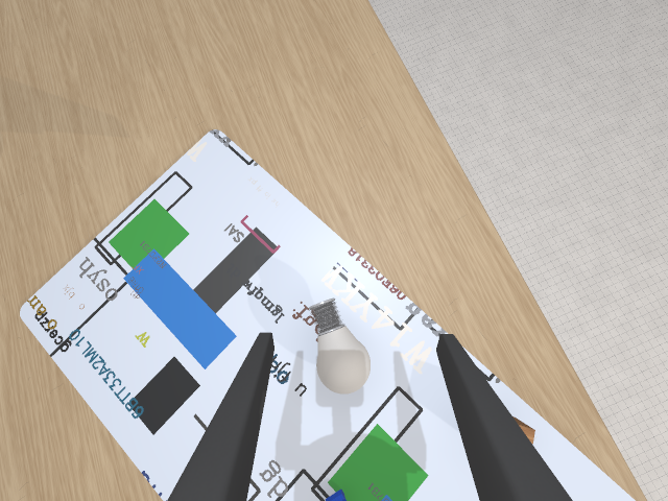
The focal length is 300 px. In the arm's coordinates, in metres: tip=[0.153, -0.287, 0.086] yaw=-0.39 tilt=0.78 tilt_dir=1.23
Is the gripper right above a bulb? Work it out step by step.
Bulb: pixel (338, 352)
Spot straight below the gripper: (352, 326)
Error right in the image ≈ -0.012 m
Error up in the image ≈ -0.018 m
Image right, in the arm's axes = (cos(yaw), sin(yaw)) = (cos(-0.39), sin(-0.39)) = (0.925, -0.380)
Image up, in the arm's axes = (-sin(yaw), cos(yaw)) = (0.380, 0.925)
Move = error right × image right + error up × image up = -0.012 × (0.925, -0.380) + (-0.018) × (0.380, 0.925) = (-0.018, -0.012) m
Goal = tip + move = (0.153, -0.287) + (-0.018, -0.012) = (0.135, -0.299) m
Length of the move = √((-0.018)² + (-0.012)²) = 0.022 m
Lined up (within 0.02 m)? 0.022 ≥ 0.02, so no
